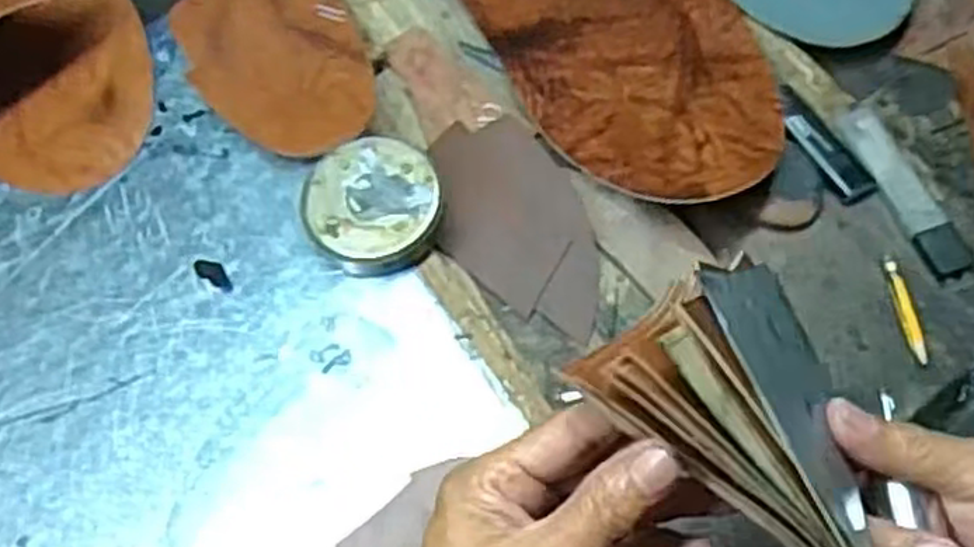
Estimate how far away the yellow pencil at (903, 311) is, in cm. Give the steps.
Opposite edges: (888, 256), (924, 366)
Physical size across the line of sight ≈ 6.2 cm
Apparent size = √((924 − 888)² + (366 − 256)²) = 116 px
Focal length ≈ 950 px
Depth = focal length × physical size / apparent size = 950 × 6.2 / 116 = 50.8 cm
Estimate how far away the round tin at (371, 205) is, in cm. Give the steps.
Opposite edges: (299, 203), (442, 203)
Physical size across the line of sight ≈ 8.1 cm
Apparent size = 442 − 299 = 143 px
Depth = focal length × physical size / apparent size = 950 × 8.1 / 143 = 53.8 cm
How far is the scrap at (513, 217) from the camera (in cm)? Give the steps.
Opposite edges: (432, 143), (595, 326)
Physical size across the line of sight ≈ 14.3 cm
Apparent size = √((595 − 432)² + (326 − 143)²) = 245 px
Depth = focal length × physical size / apparent size = 950 × 14.3 / 245 = 55.4 cm
